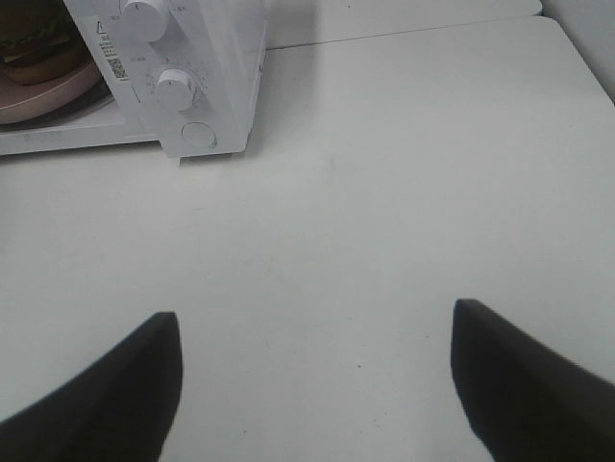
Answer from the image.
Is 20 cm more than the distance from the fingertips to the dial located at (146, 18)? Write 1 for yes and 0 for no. 0
